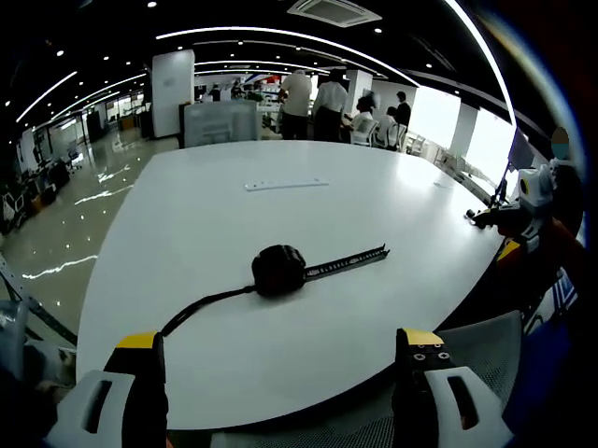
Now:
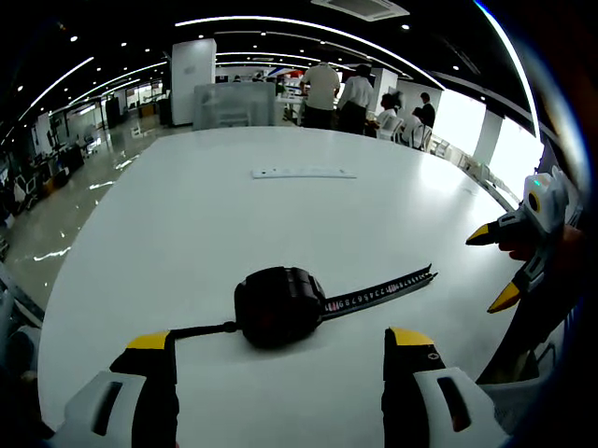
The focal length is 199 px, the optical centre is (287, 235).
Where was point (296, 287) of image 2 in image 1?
[289, 255]
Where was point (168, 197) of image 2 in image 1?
[182, 208]
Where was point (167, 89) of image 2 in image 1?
[148, 101]
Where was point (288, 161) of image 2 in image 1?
[272, 174]
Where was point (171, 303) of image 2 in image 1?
[203, 281]
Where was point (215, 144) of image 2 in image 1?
[208, 160]
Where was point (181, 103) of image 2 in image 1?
[163, 115]
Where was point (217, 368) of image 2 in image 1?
[242, 316]
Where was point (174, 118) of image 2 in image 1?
[155, 130]
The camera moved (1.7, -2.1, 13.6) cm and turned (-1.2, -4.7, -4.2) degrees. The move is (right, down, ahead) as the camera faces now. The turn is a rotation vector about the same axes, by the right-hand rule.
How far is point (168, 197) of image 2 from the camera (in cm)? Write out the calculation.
Match in image 1: (182, 208)
Lens distortion: too large to triangulate
Depth by eye ~ 37.3 cm
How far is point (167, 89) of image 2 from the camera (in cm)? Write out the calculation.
Match in image 1: (148, 101)
Lens distortion: too large to triangulate
Depth by eye ~ 351.7 cm
